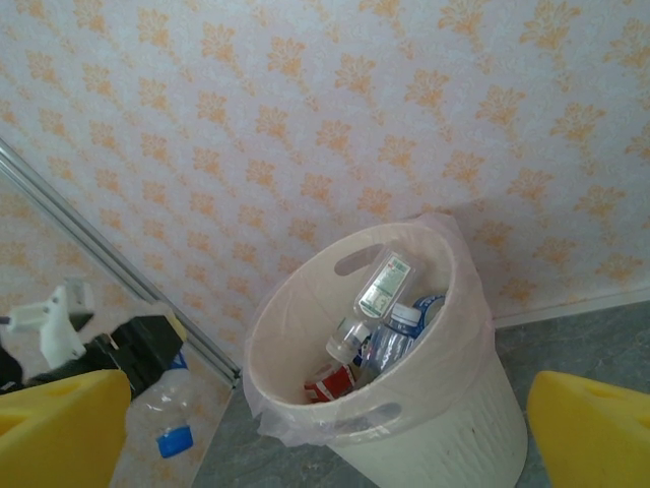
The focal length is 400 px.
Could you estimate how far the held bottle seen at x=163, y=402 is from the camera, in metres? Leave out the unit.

0.364

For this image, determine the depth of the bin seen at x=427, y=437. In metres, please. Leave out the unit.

0.376

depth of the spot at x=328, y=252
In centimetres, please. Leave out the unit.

55.9

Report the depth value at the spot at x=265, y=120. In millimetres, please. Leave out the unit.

583

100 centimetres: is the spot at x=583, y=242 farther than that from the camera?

no

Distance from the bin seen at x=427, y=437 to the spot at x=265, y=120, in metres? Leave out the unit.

0.458

